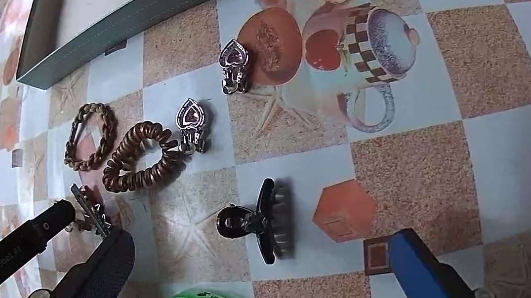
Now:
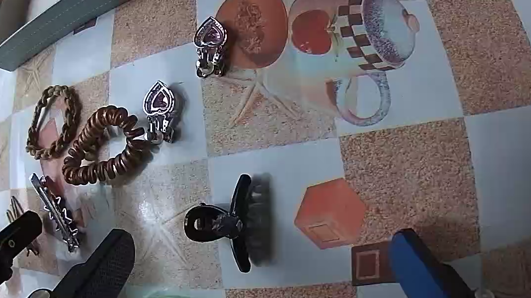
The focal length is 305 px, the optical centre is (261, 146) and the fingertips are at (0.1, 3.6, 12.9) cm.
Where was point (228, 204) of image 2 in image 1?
[254, 205]
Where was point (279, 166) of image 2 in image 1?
[298, 170]
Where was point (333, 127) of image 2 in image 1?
[344, 134]
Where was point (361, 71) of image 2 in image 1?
[368, 84]
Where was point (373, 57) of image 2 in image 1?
[378, 71]
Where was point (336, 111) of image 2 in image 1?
[346, 120]
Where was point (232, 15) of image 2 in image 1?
[252, 37]
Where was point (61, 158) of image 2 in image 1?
[100, 169]
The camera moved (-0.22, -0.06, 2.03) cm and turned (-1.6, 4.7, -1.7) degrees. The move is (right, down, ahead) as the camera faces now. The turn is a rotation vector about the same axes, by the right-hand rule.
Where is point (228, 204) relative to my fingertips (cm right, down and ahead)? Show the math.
In image 1: (254, 205)
Lens distortion: small
Corrected for the turn = (254, 205) rotated by (1.6, -4.7, 1.7) degrees = (227, 196)
Shift in y = 196 - 204 = -8 px, too small to triangulate
Depth by eye ~ 14.4 cm
Right of the camera = (x - centre x) * depth / focal length = (228 - 261) * 14.4 / 305 = -1.6 cm
Down from the camera = (y - centre y) * depth / focal length = (204 - 146) * 14.4 / 305 = 2.7 cm
From the fingertips = (right, down, depth) - fingertips = (-1.6, 2.7, 14.4) - (0.1, 3.6, 12.9) = (-1.7, -0.9, 1.5) cm
Is that point where the fingertips would close? no
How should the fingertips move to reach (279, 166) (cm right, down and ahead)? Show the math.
In image 1: (298, 170)
Lens distortion: small
Corrected for the turn = (298, 170) rotated by (1.6, -4.7, 1.7) degrees = (272, 162)
Shift in x = 272 - 279 = -7 px, too small to triangulate
Depth by eye ~ 14.0 cm
Right of the camera = (x - centre x) * depth / focal length = (279 - 261) * 14.0 / 305 = 0.8 cm
Down from the camera = (y - centre y) * depth / focal length = (166 - 146) * 14.0 / 305 = 0.9 cm
From the fingertips = (right, down, depth) - fingertips = (0.8, 0.9, 14.0) - (0.1, 3.6, 12.9) = (0.7, -2.7, 1.1) cm
Is that point where the fingertips would close? no
